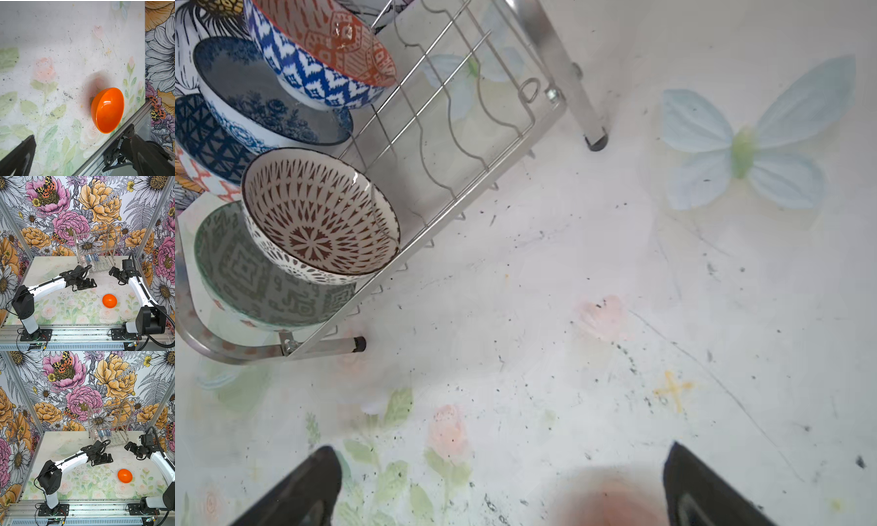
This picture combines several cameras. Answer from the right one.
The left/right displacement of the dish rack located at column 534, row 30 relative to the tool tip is 1.8 cm to the right.
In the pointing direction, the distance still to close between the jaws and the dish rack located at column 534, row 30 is 12.4 cm.
